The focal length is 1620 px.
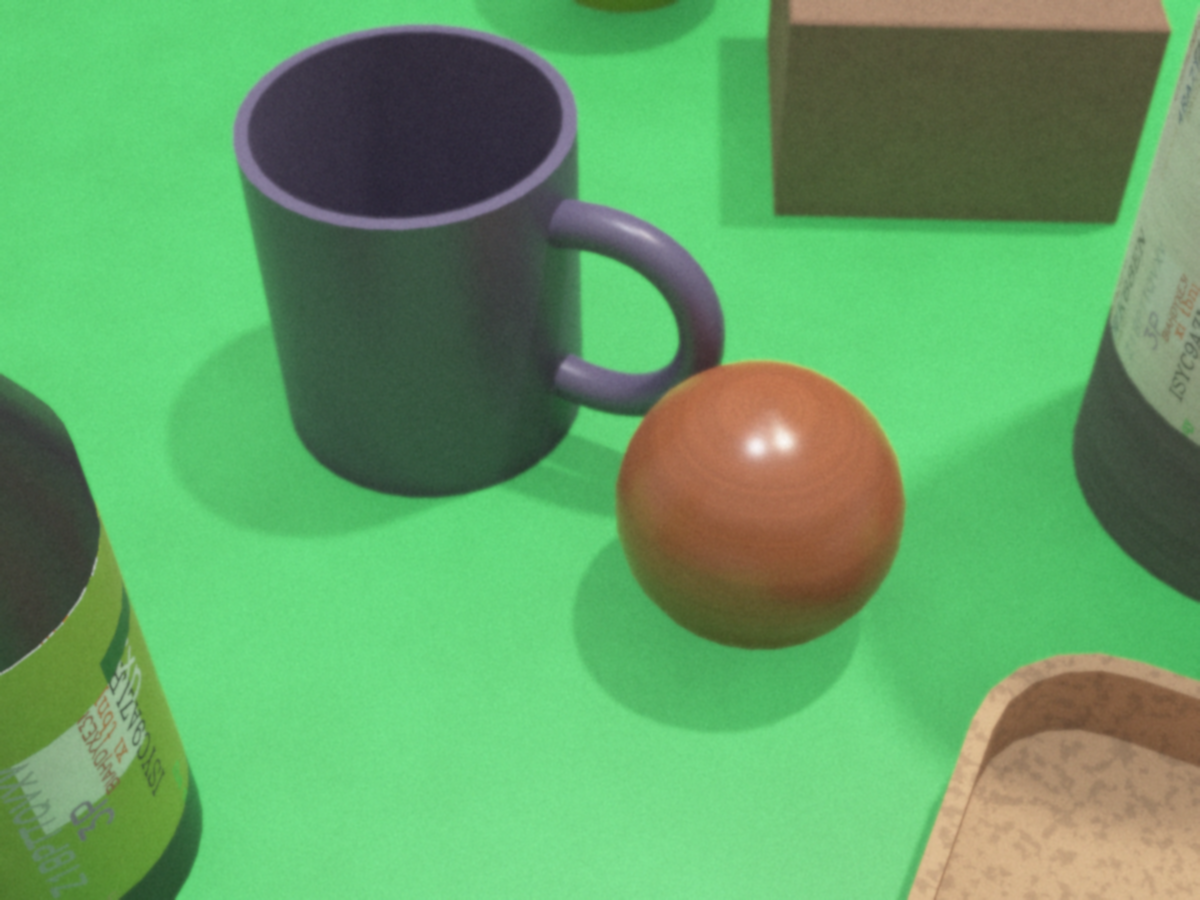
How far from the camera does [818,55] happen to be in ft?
1.270

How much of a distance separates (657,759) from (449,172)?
0.146 metres

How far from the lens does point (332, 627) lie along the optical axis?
33.5cm

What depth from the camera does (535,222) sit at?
0.317m

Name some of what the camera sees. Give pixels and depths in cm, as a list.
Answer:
- ball [760,505]: 29.1 cm
- mug [451,297]: 31.7 cm

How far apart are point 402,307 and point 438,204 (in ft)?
0.235

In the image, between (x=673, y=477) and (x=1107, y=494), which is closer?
(x=673, y=477)

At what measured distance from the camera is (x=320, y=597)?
340mm

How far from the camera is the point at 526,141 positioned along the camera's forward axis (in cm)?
35.7

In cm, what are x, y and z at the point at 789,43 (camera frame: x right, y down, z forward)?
(4.5, -9.6, 38.5)

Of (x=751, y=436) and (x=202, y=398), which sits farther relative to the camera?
(x=202, y=398)

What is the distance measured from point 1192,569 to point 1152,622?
14 millimetres

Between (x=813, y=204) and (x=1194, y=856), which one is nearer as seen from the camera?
(x=1194, y=856)

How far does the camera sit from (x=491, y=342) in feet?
1.082

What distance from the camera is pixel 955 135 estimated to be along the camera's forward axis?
0.402 metres

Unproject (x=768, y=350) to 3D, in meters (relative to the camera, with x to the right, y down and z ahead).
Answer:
(0.040, -0.024, 0.390)

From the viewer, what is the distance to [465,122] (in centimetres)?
36.4

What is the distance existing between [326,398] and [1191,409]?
174mm
